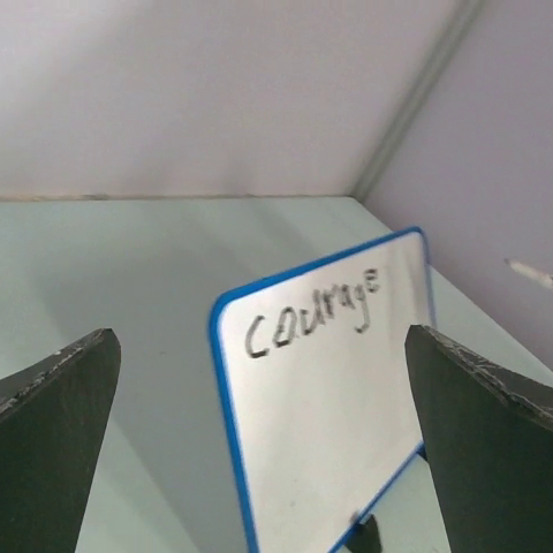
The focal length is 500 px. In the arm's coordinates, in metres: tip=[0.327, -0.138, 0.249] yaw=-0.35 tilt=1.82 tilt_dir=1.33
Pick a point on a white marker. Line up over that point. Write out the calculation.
White marker: at (546, 281)
Where the gripper would land: below the image
Offset right in the image ≈ 0.242 m
Offset up in the image ≈ 0.197 m
Image right, in the arm's axes = (cos(yaw), sin(yaw)) = (cos(-0.35), sin(-0.35)) = (0.939, -0.343)
Image up, in the arm's axes = (-sin(yaw), cos(yaw)) = (0.343, 0.939)
Move = offset right · image right + offset up · image up = 0.242 · (0.939, -0.343) + 0.197 · (0.343, 0.939) = (0.295, 0.102) m
New position = tip + move = (0.327, -0.138) + (0.295, 0.102) = (0.622, -0.036) m
Length of the move = √(0.295² + 0.102²) = 0.312 m
Lined up already (within 0.02 m)? 0.312 ≥ 0.02, so no
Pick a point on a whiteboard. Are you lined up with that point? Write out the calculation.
Whiteboard: at (309, 327)
Where the gripper would land: below the image
Offset right in the image ≈ 0.072 m
Offset up in the image ≈ 0.149 m
Image right, in the arm's axes = (cos(yaw), sin(yaw)) = (cos(-0.35), sin(-0.35)) = (0.939, -0.343)
Image up, in the arm's axes = (-sin(yaw), cos(yaw)) = (0.343, 0.939)
Move = offset right · image right + offset up · image up = 0.072 · (0.939, -0.343) + 0.149 · (0.343, 0.939) = (0.119, 0.115) m
New position = tip + move = (0.327, -0.138) + (0.119, 0.115) = (0.446, -0.023) m
Length of the move = √(0.119² + 0.115²) = 0.165 m
Lined up (within 0.02 m)? 0.165 ≥ 0.02, so no
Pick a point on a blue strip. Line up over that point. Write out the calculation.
Blue strip: at (275, 279)
Where the gripper would land: below the image
Offset right in the image ≈ 0.035 m
Offset up in the image ≈ 0.146 m
Image right, in the arm's axes = (cos(yaw), sin(yaw)) = (cos(-0.35), sin(-0.35)) = (0.939, -0.343)
Image up, in the arm's axes = (-sin(yaw), cos(yaw)) = (0.343, 0.939)
Move = offset right · image right + offset up · image up = 0.035 · (0.939, -0.343) + 0.146 · (0.343, 0.939) = (0.083, 0.125) m
New position = tip + move = (0.327, -0.138) + (0.083, 0.125) = (0.410, -0.013) m
Length of the move = √(0.083² + 0.125²) = 0.150 m
Lined up already (within 0.02 m)? 0.150 ≥ 0.02, so no
